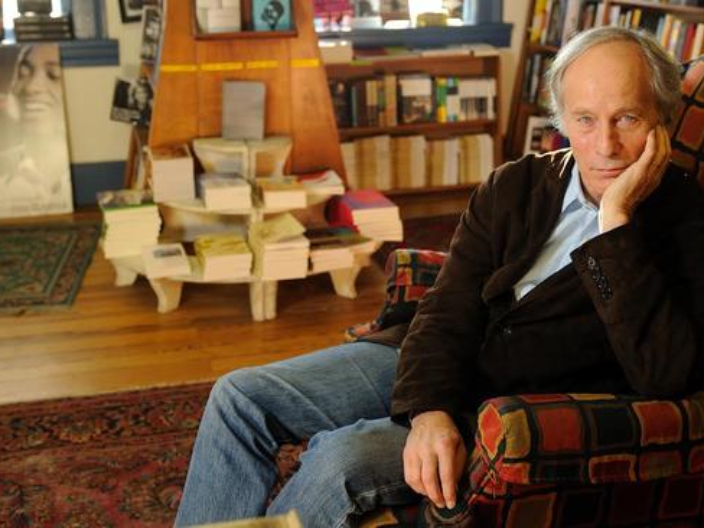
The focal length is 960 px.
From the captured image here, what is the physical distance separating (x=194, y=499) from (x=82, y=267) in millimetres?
2419

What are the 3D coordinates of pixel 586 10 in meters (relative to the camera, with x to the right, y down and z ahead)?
(1.13, -1.22, 4.62)

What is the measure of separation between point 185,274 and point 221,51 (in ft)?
2.67

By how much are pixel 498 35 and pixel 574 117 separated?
3.63 metres

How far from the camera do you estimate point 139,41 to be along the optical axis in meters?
4.62

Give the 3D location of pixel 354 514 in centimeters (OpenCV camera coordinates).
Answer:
(0, 38, 148)

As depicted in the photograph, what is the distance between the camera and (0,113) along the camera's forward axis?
14.8 ft

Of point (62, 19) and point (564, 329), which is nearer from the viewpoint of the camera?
point (564, 329)

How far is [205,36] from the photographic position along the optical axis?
3.40 meters

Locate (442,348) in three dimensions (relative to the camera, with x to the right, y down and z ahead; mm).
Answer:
(160, 150, 1703)

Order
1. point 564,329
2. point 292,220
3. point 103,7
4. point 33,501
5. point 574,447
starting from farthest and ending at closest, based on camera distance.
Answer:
point 103,7 → point 292,220 → point 33,501 → point 564,329 → point 574,447

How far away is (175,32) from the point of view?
3.40 m

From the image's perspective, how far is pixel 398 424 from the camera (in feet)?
5.39

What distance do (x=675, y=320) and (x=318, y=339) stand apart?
1906 mm

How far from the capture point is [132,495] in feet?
7.83

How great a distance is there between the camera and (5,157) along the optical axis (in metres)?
4.55

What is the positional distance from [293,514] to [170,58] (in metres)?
2.62

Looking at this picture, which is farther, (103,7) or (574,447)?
(103,7)

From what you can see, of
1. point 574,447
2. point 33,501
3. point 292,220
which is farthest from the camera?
point 292,220

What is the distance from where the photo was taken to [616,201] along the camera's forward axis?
1.56 meters

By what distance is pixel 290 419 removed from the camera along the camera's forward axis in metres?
1.75

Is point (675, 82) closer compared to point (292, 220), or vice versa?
point (675, 82)

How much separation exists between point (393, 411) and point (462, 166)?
3425mm
